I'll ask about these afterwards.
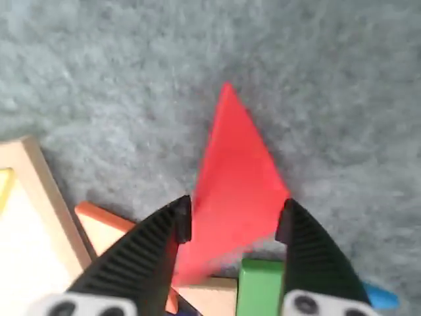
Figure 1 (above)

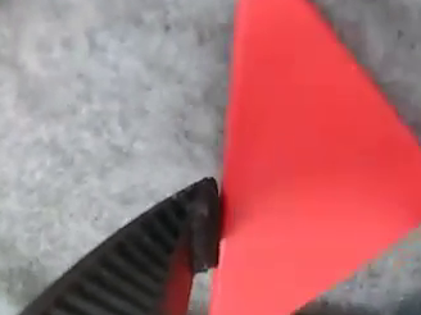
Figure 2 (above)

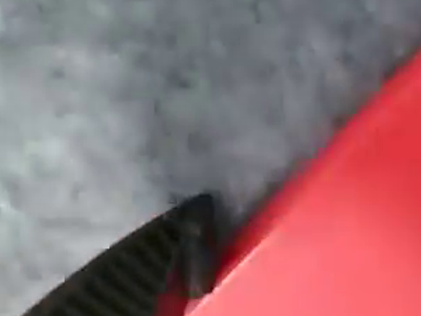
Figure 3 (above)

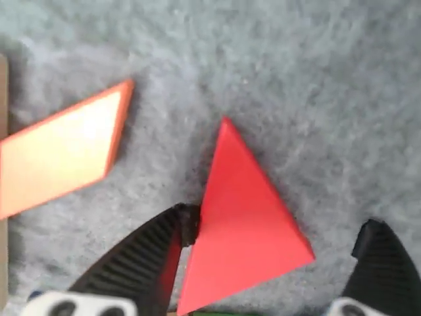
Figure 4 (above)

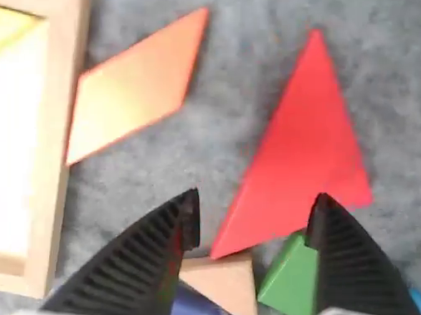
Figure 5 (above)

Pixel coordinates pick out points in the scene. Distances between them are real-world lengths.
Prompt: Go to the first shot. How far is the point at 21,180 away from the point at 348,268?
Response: It comes to 13.5 cm.

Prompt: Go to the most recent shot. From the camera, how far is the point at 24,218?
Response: Around 15.7 cm.

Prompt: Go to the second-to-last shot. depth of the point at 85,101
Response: Approximately 9.1 cm.

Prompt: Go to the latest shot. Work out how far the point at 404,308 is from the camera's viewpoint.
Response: Looks like 7.8 cm.

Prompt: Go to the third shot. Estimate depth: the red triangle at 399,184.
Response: It's roughly 10.8 cm from the lens.

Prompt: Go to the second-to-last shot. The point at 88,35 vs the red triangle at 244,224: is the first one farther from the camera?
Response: no

